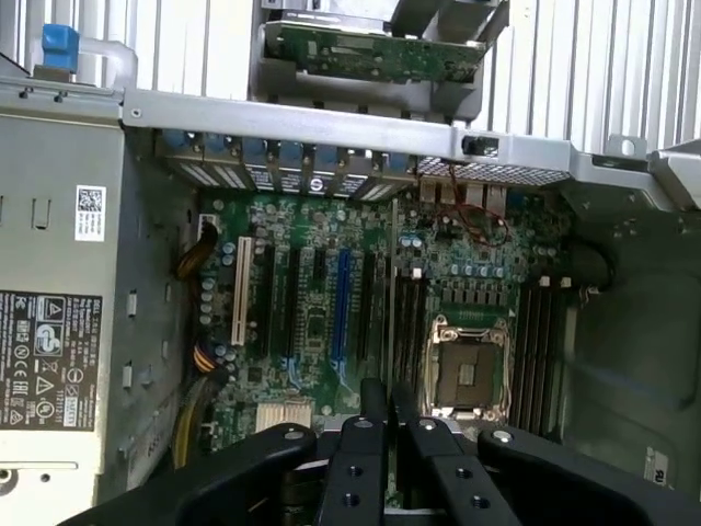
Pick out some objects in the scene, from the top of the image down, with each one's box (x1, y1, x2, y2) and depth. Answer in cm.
- green circuit board: [273, 22, 485, 83], 32.3 cm
- blue plastic connector: [42, 24, 80, 73], 20.0 cm
- red cable: [449, 165, 510, 248], 37.3 cm
- green circuit board: [198, 191, 570, 450], 36.3 cm
- blue plastic connector: [331, 249, 352, 363], 36.0 cm
- black plastic bracket: [61, 424, 317, 526], 8.4 cm

